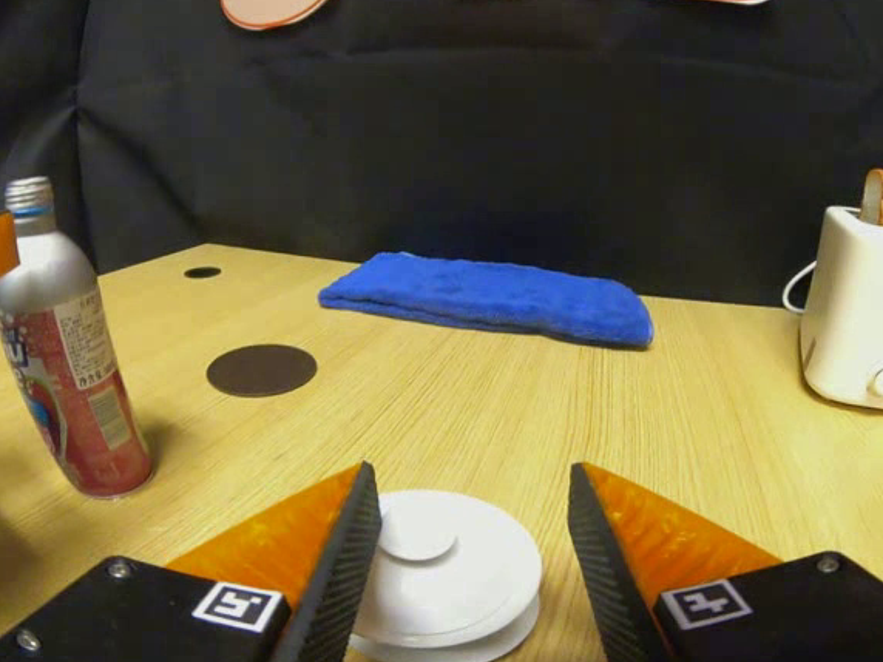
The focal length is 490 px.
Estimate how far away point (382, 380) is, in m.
0.403
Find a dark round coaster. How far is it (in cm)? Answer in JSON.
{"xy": [260, 369], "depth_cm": 40.5}
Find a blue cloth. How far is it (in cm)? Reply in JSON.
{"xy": [445, 292], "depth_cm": 54.8}
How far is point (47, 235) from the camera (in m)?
0.184
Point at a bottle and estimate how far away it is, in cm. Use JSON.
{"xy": [48, 307], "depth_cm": 17.5}
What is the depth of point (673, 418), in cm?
33.5
